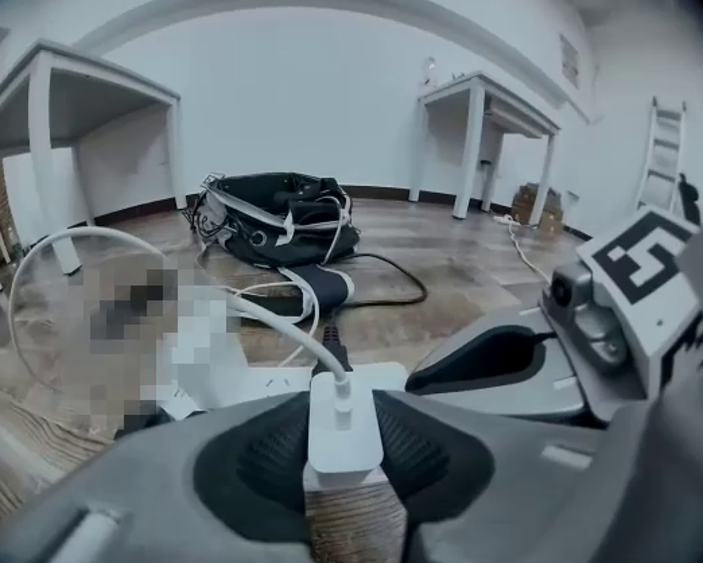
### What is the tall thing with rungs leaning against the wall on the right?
It is a ladder.

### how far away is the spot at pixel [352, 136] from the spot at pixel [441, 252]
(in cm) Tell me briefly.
About 112.3 cm.

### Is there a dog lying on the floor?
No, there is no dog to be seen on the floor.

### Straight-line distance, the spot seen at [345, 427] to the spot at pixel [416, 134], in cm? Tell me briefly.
I'd say 168.8 cm.

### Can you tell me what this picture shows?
A gripper holds a white plug-like block with a cable in a white-walled room, with an open dark bag on the wooden floor, two tables and a ladder behind it.

